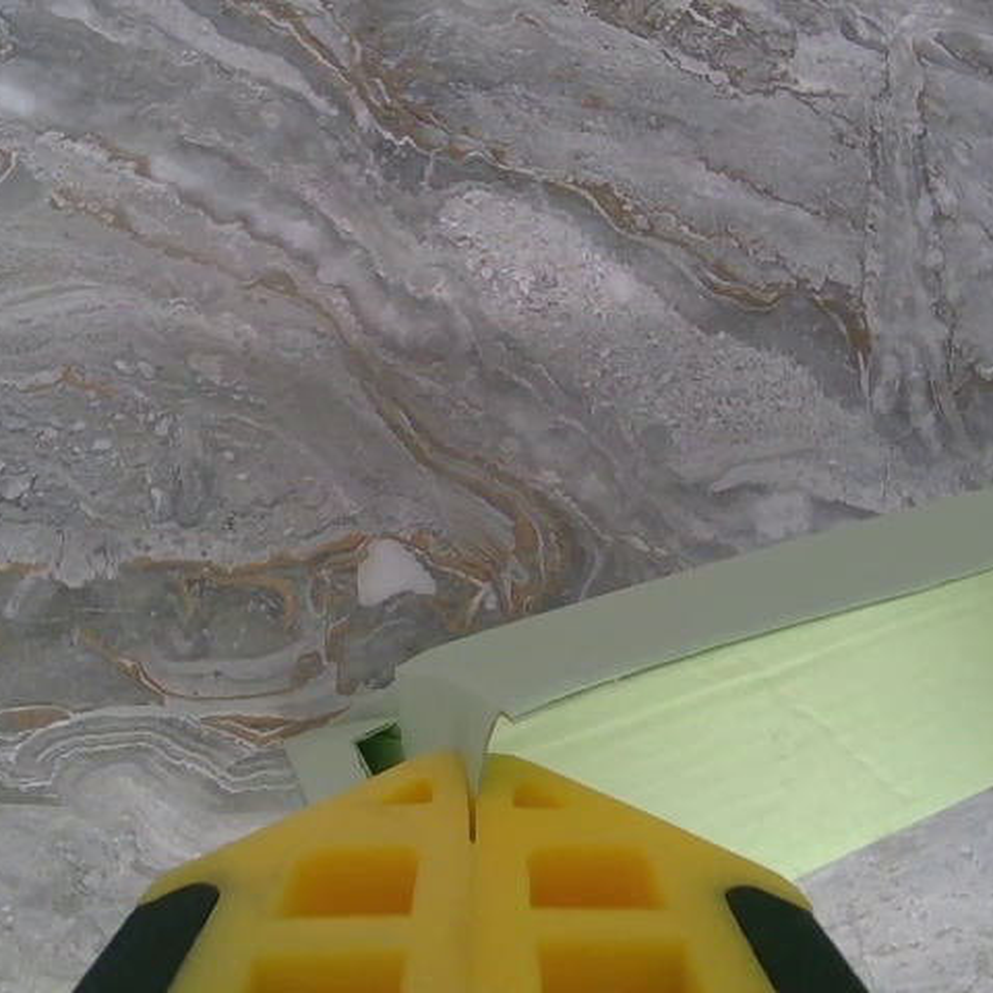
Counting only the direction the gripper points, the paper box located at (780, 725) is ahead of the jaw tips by 32 mm.
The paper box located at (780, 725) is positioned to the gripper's right.
